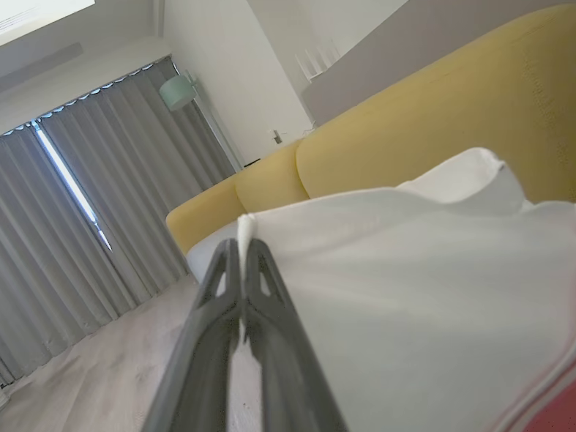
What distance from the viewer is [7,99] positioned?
2946 millimetres

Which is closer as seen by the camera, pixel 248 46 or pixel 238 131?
pixel 248 46

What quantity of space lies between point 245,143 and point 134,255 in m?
1.58

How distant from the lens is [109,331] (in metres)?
2.98

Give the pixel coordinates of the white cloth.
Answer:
[416, 308]

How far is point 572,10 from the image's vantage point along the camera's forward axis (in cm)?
73.8

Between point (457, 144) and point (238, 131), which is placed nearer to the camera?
point (457, 144)

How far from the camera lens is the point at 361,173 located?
1.26 m

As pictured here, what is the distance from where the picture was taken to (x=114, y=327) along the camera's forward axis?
296.8 cm

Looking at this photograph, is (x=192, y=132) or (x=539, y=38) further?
(x=192, y=132)

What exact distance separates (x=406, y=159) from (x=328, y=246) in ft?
3.25

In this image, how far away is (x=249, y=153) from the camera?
10.179ft

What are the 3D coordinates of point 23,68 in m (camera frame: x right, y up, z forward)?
(-2.230, 1.262, 2.738)

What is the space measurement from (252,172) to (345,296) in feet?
7.26

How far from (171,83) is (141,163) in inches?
34.15

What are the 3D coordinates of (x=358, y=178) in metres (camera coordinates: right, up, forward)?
(0.241, 0.132, 1.294)

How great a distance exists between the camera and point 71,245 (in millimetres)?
3180

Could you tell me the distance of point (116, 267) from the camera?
130.45 inches
